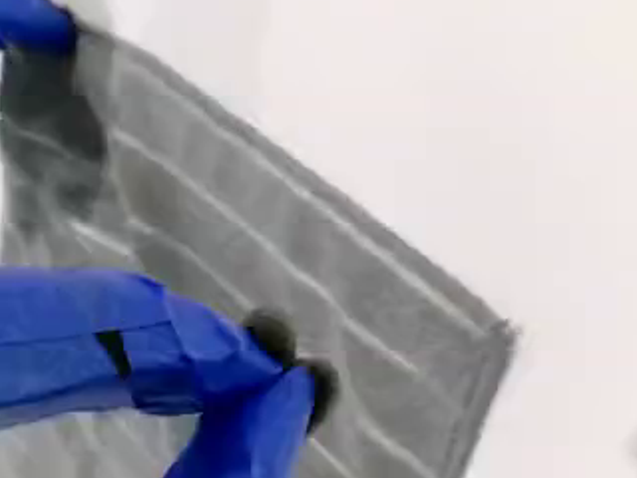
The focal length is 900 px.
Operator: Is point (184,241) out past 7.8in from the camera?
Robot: yes
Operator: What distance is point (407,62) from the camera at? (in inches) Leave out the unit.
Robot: 10.9
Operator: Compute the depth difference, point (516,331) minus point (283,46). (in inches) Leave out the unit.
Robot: -3.2
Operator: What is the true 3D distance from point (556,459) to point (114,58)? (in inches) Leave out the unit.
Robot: 11.1
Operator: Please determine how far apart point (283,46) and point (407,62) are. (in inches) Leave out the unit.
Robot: 2.5
